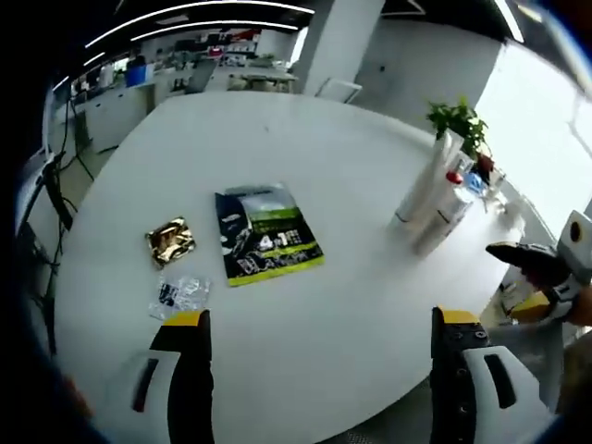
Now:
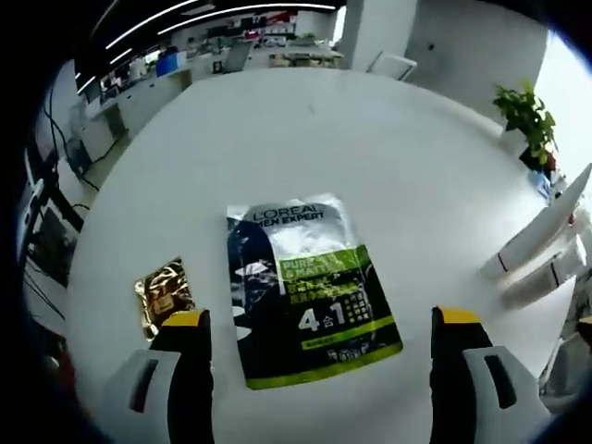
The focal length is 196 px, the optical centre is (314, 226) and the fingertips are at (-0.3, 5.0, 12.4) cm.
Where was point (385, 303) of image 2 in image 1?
[311, 235]
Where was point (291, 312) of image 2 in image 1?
[256, 238]
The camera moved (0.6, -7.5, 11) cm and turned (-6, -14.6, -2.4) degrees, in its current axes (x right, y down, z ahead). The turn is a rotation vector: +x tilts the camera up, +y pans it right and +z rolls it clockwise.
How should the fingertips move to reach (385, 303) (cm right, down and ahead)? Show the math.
Match in image 1: (311, 235)
Lens distortion: too large to triangulate
Estimated depth ≈ 14.0 cm
Right of the camera ≈ 5.6 cm
Down from the camera ≈ 6.1 cm
Offset = (right, down, depth) - fingertips = (5.6, 6.1, 14.0) - (-0.3, 5.0, 12.4) = (5.9, 1.1, 1.6) cm
Between the fingers? no
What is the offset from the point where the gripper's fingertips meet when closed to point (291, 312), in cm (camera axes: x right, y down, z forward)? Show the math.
Match in image 1: (256, 238)
Lens distortion: small
Without the rotation = (256, 238) rotated by (6, 14.6, 2.4) degrees = (308, 216)
Parallax in y = 216 - 312 = -96 px
Pixels from centre = 216 - 226 = -10 px
Depth = (focal length · move down - pixels from centre · move ahead) / parallax = (196 · (-7.5) - (-10) · 11) / (-96) = (-1470 - (-110)) / (-96) = -1360 / (-96) = 14.2 cm
Right of the camera ≈ -1.8 cm
Down from the camera ≈ 6.6 cm
Offset = (right, down, depth) - fingertips = (-1.8, 6.6, 14.2) - (-0.3, 5.0, 12.4) = (-1.5, 1.6, 1.8) cm
Between the fingers? no
